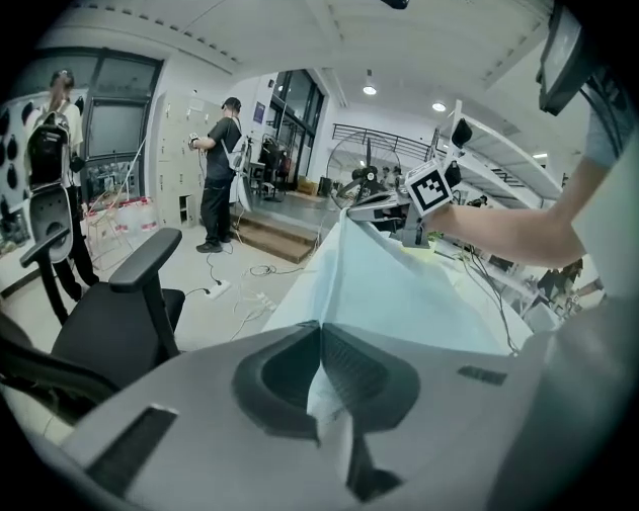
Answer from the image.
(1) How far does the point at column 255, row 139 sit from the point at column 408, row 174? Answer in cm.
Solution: 379.8cm
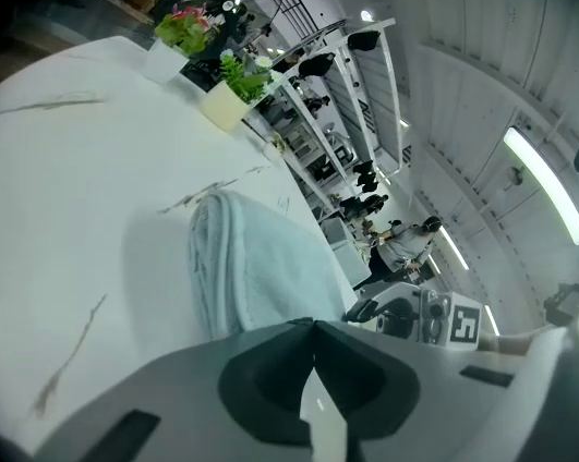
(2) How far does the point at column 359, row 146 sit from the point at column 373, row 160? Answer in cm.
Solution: 32.4cm
